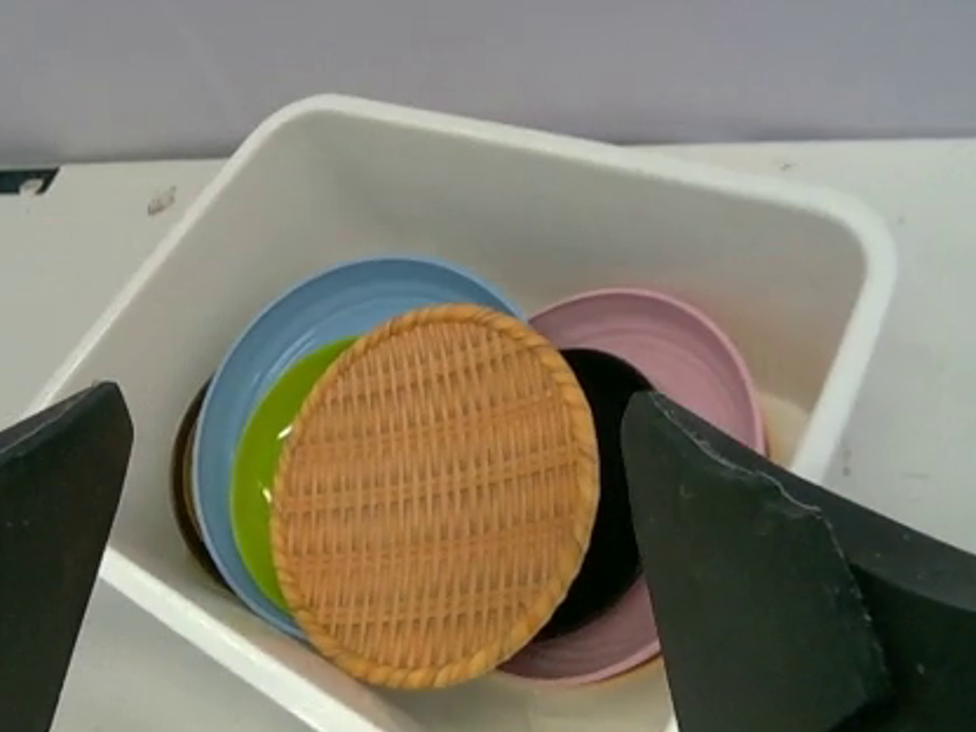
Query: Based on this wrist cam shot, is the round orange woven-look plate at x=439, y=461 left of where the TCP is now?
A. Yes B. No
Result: B
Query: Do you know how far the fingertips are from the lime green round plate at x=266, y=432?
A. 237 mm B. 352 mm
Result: B
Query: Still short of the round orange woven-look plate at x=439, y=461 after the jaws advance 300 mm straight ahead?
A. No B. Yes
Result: A
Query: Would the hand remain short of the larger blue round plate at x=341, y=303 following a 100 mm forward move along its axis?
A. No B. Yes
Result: B
